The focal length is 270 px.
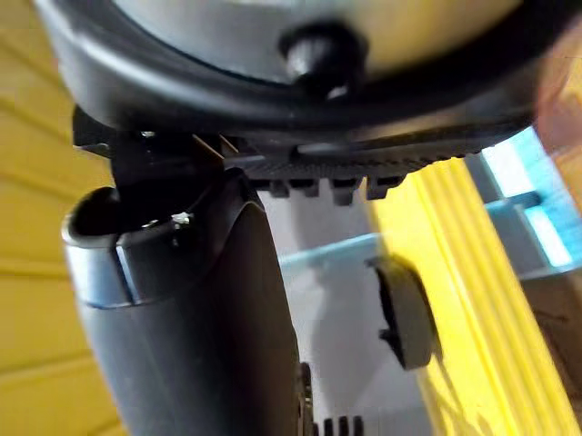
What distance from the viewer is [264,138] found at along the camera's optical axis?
62 mm

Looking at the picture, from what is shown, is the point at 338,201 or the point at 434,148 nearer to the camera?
the point at 434,148

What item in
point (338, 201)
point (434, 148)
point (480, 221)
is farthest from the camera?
point (480, 221)

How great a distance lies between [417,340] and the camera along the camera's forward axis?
0.927ft

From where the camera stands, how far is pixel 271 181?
0.091 m

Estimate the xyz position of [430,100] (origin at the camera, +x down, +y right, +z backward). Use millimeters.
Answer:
(-24, 26, -53)

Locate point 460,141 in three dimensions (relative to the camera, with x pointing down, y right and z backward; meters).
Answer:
(-0.019, 0.039, -0.065)

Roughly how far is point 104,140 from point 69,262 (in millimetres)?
30

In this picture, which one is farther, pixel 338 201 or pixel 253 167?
pixel 338 201

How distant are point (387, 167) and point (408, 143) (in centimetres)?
1.3

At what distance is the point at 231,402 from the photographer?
62 mm

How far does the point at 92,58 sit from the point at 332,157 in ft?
0.175

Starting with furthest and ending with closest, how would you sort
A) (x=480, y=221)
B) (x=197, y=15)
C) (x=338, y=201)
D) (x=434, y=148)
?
(x=480, y=221) → (x=338, y=201) → (x=434, y=148) → (x=197, y=15)

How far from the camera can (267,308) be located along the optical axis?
0.244 ft

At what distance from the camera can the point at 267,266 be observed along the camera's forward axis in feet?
0.254

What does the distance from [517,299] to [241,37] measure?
0.823 ft

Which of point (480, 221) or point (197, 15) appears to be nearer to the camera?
point (197, 15)

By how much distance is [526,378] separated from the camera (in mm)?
197

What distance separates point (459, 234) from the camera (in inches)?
8.47

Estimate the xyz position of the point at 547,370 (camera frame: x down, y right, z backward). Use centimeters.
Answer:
(10.7, 18.2, -19.6)

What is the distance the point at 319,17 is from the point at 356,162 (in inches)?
1.43

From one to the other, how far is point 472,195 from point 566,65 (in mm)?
184

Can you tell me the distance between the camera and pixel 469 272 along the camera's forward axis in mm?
210
